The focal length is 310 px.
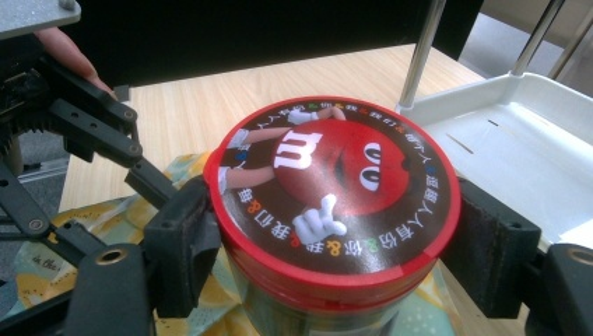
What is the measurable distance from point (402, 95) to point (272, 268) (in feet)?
0.85

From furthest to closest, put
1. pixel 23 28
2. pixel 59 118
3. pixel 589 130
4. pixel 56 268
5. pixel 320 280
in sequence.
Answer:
pixel 589 130 > pixel 56 268 > pixel 59 118 > pixel 23 28 > pixel 320 280

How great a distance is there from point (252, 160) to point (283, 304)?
3.8 centimetres

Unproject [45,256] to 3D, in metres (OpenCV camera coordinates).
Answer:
(-0.168, 0.060, 0.203)

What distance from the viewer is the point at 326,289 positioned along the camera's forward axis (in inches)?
2.47

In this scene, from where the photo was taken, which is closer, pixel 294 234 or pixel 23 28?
pixel 294 234

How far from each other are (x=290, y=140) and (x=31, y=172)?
1642 millimetres

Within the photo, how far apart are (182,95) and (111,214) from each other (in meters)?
0.26

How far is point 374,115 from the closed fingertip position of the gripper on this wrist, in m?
0.03

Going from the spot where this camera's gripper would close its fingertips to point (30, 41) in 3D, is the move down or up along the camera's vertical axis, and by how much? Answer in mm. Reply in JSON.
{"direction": "up", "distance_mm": 70}

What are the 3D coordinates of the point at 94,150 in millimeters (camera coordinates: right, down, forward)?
(-117, -10, 175)

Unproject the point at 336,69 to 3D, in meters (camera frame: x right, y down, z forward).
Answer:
(0.067, -0.162, 0.500)

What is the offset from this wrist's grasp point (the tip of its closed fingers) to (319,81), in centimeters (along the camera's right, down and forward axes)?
(2.8, -13.9, 35.7)

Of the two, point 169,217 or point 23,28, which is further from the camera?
point 23,28

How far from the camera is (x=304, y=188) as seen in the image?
0.08 meters

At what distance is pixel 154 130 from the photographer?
37.6 centimetres

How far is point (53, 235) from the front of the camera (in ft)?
0.48

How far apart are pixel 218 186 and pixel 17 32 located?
120mm

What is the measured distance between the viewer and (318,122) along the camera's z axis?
0.10 metres

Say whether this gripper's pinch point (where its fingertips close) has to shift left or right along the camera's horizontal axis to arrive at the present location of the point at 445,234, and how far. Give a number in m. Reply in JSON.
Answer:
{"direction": "right", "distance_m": 0.026}

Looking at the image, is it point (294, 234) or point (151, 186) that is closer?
point (294, 234)

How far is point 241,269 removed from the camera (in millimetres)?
76

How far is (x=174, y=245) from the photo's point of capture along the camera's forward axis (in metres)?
0.06

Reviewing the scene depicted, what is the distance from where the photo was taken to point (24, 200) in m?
0.14

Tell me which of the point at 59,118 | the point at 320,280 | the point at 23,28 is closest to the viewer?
the point at 320,280

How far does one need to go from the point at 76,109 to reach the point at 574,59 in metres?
1.71

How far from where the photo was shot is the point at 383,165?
8.4cm
